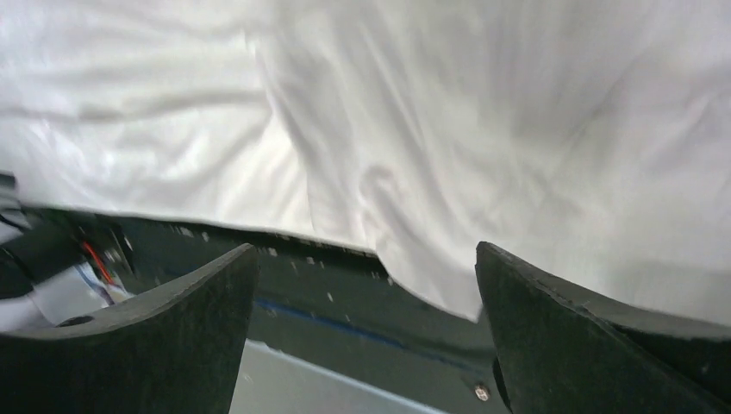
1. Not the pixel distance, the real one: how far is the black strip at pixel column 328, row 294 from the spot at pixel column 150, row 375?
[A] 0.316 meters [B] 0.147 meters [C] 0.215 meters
[C] 0.215 meters
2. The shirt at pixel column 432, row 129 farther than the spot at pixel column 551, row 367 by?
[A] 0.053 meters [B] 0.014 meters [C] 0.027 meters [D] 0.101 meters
[D] 0.101 meters
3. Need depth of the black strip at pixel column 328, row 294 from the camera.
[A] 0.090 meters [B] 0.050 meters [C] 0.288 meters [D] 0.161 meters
[C] 0.288 meters
